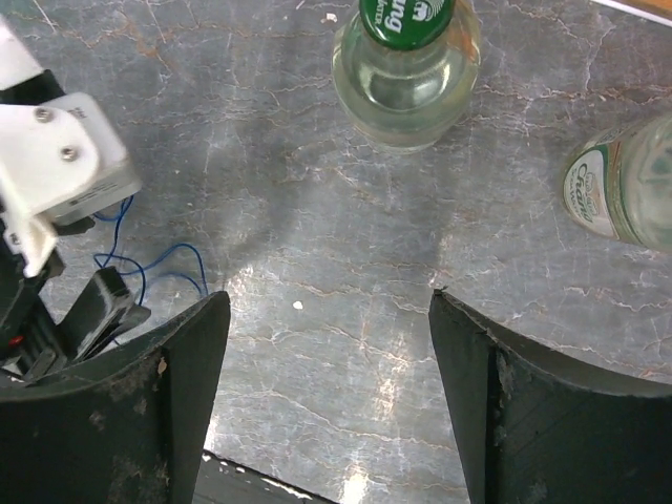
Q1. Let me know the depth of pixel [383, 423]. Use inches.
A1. About 12.4 in from the camera.

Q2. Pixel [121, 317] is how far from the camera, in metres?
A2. That's 0.205 m.

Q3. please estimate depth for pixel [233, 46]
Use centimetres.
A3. It's 28.8 cm away.

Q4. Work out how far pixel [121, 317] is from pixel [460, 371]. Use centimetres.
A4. I'd say 16.8 cm.

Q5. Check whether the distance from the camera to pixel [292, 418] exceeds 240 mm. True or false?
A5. true

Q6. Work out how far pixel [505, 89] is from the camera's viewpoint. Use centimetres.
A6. Pixel [505, 89] sits about 26.6 cm away.

